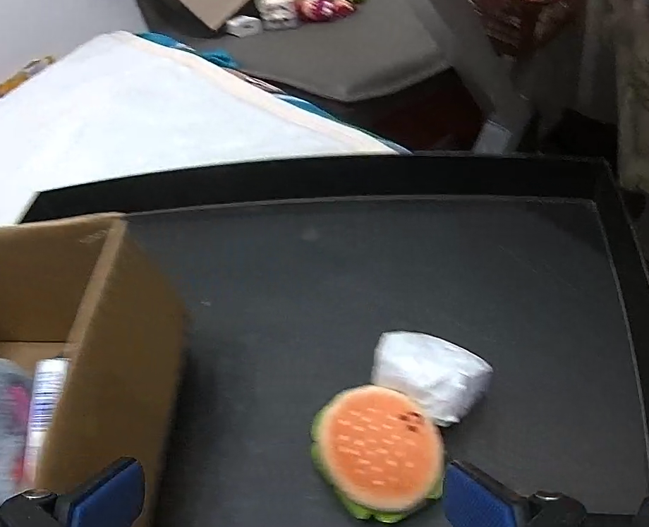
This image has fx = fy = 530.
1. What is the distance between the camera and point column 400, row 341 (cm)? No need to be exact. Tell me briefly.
Close to 23cm.
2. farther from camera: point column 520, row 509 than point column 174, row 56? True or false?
False
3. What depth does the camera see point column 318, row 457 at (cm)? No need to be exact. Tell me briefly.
About 21cm.
